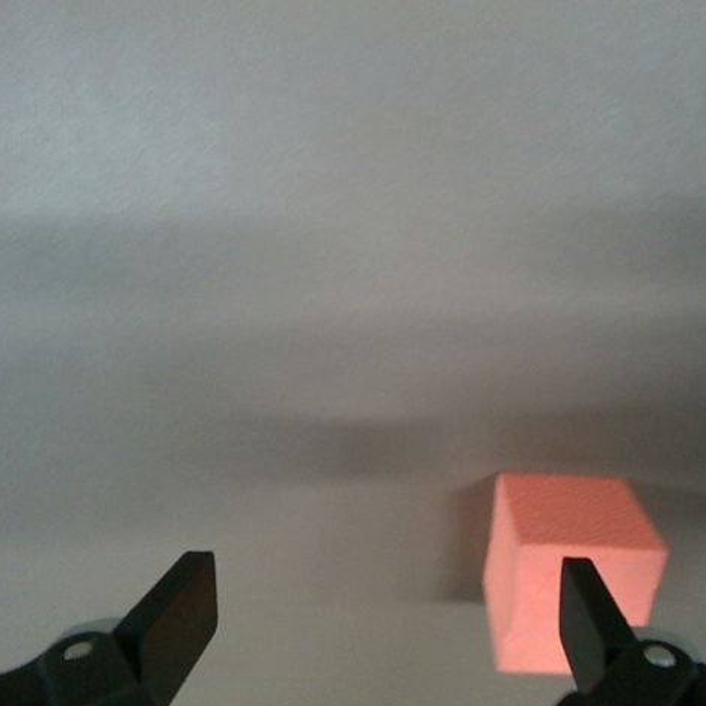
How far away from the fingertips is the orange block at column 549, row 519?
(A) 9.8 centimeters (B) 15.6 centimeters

A

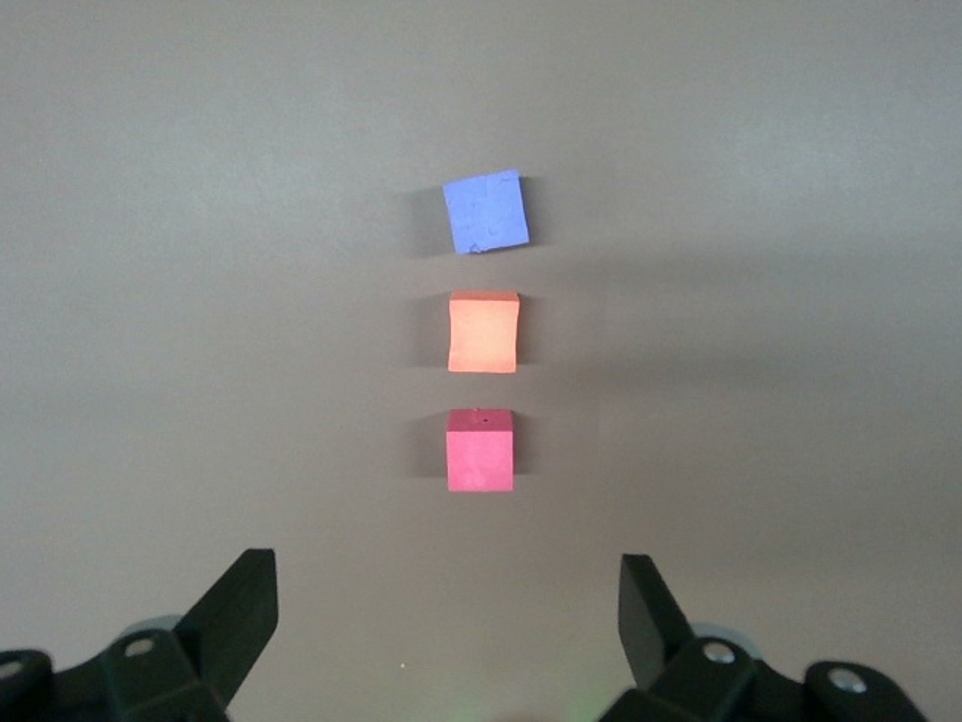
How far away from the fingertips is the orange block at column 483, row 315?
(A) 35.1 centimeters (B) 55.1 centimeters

A

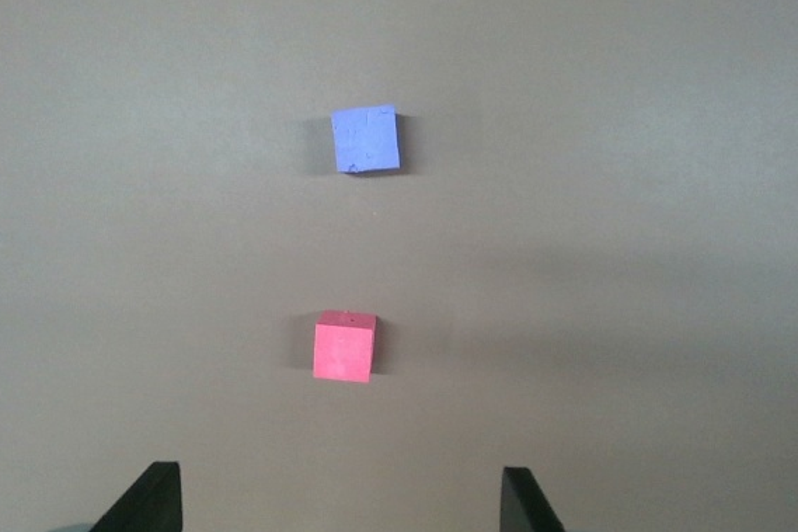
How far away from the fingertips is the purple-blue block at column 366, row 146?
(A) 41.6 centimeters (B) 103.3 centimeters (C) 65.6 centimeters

A

